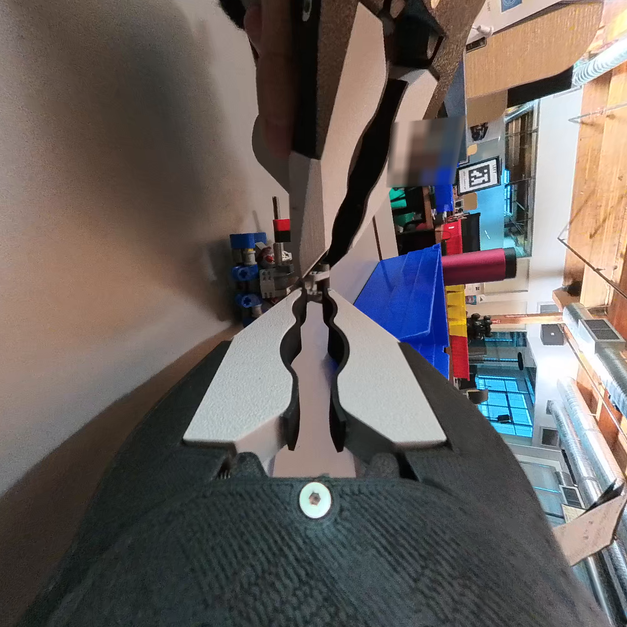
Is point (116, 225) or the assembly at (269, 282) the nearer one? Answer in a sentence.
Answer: Comparing point (116, 225) and the assembly at (269, 282), the smaller distance from the camera belongs to point (116, 225).
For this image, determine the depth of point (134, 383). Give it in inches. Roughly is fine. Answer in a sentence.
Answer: The distance between the lens and point (134, 383) is 5 inches.
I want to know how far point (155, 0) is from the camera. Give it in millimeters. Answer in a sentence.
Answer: Along the camera's viewing axis, point (155, 0) is 138 millimeters out.
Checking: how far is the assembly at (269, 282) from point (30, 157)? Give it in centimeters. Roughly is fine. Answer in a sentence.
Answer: The Euclidean distance from the assembly at (269, 282) to point (30, 157) measures 10 centimeters.
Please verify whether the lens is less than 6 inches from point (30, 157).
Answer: yes
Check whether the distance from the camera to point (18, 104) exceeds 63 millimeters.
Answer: yes
